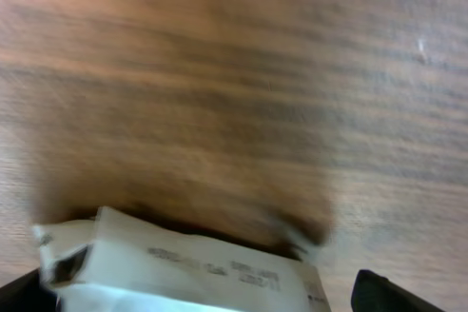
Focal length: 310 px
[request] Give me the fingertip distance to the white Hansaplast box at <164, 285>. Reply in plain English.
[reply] The white Hansaplast box at <164, 285> lies roughly 2.6cm from the fingertips.
